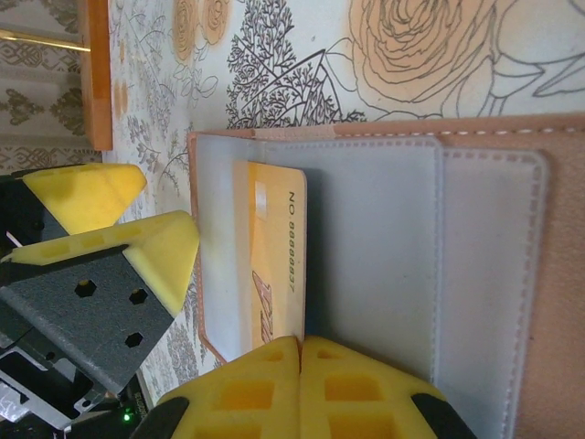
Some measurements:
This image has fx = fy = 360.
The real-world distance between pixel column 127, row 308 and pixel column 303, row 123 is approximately 8.8 cm.
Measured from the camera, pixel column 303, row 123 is 10.4 cm away.
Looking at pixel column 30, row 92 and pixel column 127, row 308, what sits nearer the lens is pixel column 127, row 308.
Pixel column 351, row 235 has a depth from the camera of 8.9 cm.
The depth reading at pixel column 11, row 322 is 11.0 cm.
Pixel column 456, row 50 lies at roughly 6.4 cm from the camera.
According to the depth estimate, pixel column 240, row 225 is 13.6 cm from the camera.
